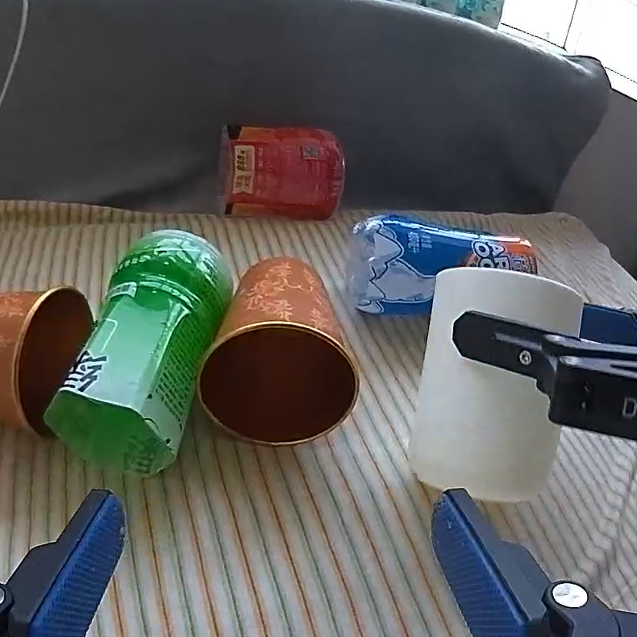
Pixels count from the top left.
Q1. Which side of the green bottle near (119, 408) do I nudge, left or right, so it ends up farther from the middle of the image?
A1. Right.

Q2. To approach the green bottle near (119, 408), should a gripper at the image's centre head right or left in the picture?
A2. Left.

